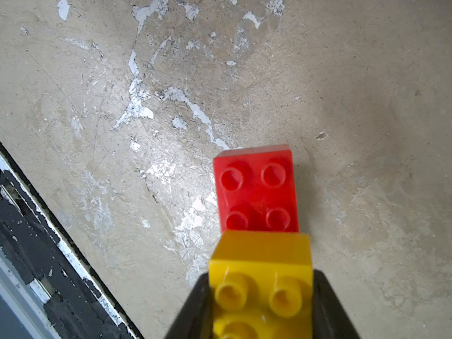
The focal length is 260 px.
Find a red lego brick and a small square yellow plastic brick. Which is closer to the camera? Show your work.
Red lego brick: at (256, 190), depth ≈ 10.6 cm
Small square yellow plastic brick: at (261, 264), depth ≈ 8.0 cm
Depths: 8.0 < 10.6
Closer: small square yellow plastic brick
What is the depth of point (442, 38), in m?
0.221
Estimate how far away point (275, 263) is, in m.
0.079
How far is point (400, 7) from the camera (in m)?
0.220
